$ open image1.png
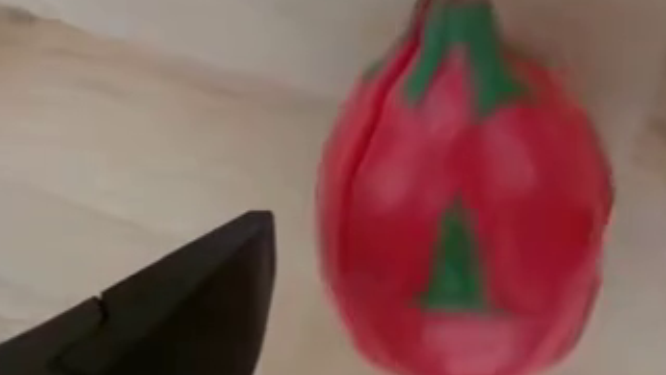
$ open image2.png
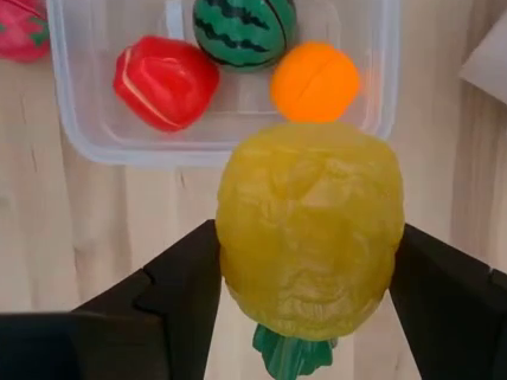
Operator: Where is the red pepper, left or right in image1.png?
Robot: right
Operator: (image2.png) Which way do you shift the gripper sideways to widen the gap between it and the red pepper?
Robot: right
